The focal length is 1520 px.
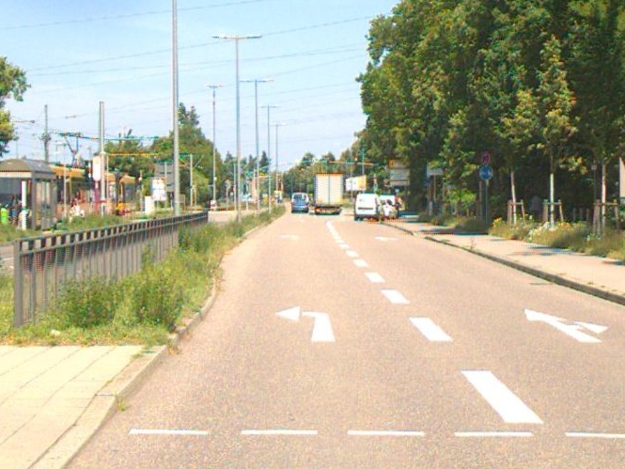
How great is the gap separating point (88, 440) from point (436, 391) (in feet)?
11.9

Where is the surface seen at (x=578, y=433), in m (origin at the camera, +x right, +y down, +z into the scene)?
(1.72, 1.23, 9.79)

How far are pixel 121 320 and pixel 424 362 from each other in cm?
421

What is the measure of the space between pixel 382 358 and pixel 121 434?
5187 millimetres

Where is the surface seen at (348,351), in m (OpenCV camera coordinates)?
(0.35, 1.10, 15.02)

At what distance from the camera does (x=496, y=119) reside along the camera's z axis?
58969mm

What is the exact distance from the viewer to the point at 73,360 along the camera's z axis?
1315cm

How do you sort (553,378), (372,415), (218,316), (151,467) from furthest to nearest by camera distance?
(218,316), (553,378), (372,415), (151,467)

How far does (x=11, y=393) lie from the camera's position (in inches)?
430

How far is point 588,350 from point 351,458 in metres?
6.94

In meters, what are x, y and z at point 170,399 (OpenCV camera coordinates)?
(-1.06, 1.18, 11.45)

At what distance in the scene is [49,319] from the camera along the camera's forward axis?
1604 centimetres

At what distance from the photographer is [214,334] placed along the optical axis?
16.9 m

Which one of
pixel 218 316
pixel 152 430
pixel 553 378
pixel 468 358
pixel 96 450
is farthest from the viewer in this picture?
pixel 218 316

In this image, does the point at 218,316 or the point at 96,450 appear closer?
the point at 96,450

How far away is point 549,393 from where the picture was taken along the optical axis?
39.1 feet

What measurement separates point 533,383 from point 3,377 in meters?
4.27

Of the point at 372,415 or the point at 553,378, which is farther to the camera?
the point at 553,378

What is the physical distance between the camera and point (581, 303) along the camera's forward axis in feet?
73.9

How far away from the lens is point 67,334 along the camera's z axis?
1509 centimetres

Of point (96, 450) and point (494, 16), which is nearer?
point (96, 450)

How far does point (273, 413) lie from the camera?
420 inches

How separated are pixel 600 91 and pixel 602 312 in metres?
21.5
